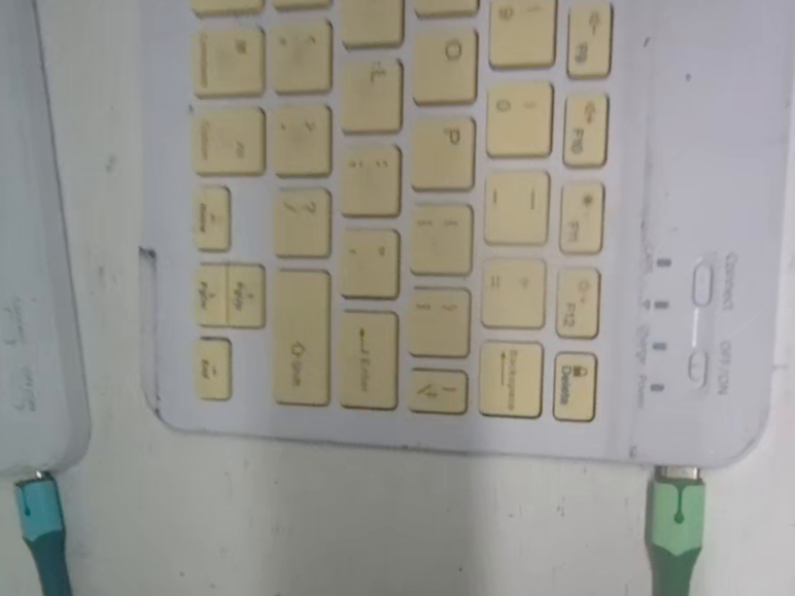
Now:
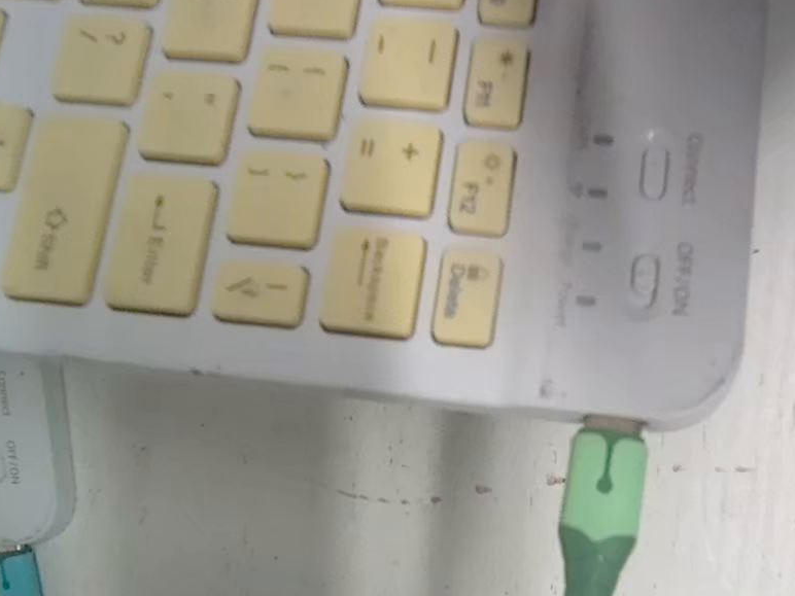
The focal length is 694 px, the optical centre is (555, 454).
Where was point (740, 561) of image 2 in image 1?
[772, 473]
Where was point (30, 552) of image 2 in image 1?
[50, 480]
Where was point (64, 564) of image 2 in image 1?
[81, 492]
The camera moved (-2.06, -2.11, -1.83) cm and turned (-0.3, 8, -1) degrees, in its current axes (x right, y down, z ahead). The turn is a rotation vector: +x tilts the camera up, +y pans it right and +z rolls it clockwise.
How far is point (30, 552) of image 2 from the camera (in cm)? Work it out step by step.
Same point in image 1: (50, 480)
Lens distortion: small
Corrected for the turn = (50, 480) rotated by (0.3, -8, 1) degrees = (-116, 469)
Parallax in x = -116 - 30 = -146 px
Pixels from centre = -116 - 555 = -671 px
Depth = (focal length * move right - pixels from centre * move ahead) / parallax = (694 * (-2.06) - (-671) * (-1.83)) / (-146) = (-1429.64 - 1227.93) / (-146) = -2657.57 / (-146) = 18.2 cm
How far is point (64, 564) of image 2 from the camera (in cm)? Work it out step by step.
Same point in image 1: (81, 492)
Lens distortion: small
Corrected for the turn = (81, 492) rotated by (0.3, -8, 1) degrees = (-78, 482)
Parallax in x = -78 - 64 = -142 px
Pixels from centre = -78 - 555 = -633 px
Depth = (focal length * move right - pixels from centre * move ahead) / parallax = (694 * (-2.06) - (-633) * (-1.83)) / (-142) = (-1429.64 - 1158.39) / (-142) = -2588.03 / (-142) = 18.2 cm
